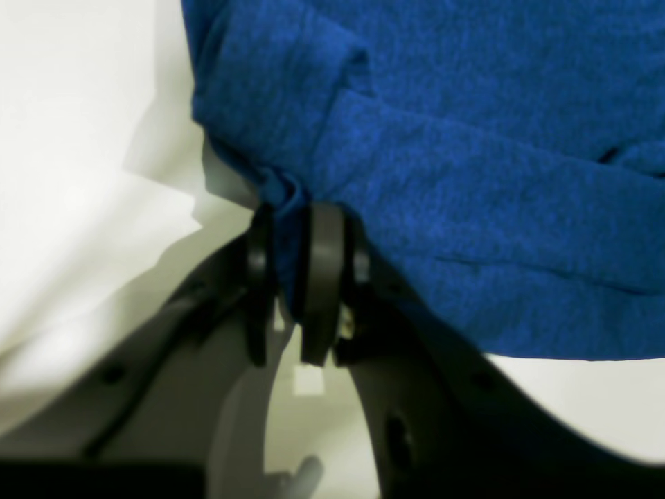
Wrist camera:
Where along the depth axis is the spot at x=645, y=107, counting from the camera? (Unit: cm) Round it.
21 cm.
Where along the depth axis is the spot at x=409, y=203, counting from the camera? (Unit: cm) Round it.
14 cm.
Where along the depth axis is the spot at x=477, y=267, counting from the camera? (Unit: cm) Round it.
15 cm.
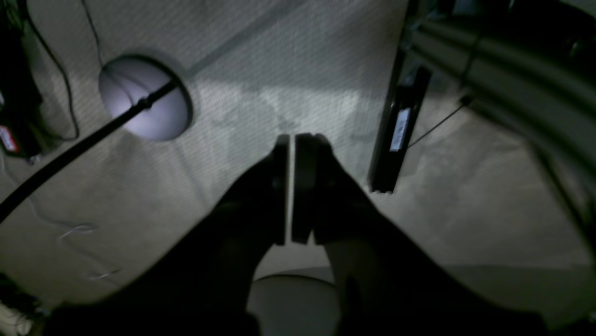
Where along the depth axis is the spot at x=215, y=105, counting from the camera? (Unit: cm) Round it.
23 cm.
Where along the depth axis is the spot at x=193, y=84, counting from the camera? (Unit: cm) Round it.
23 cm.
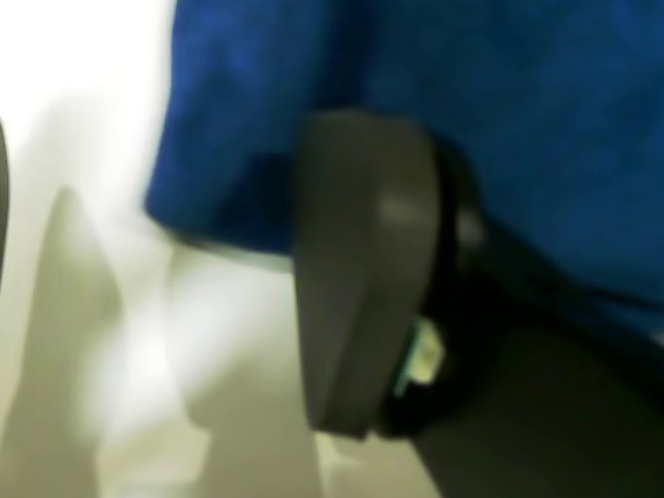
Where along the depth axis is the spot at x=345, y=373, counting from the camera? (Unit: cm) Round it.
9 cm.
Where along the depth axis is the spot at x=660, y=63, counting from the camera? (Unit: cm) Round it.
14 cm.
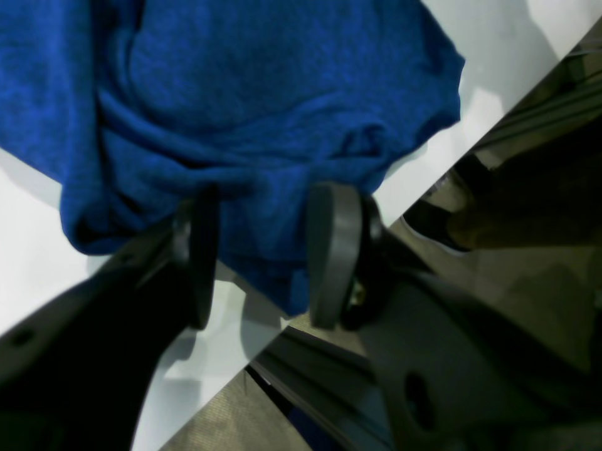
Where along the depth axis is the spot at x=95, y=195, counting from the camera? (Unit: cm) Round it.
12 cm.
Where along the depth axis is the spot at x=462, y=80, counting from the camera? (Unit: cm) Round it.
24 cm.
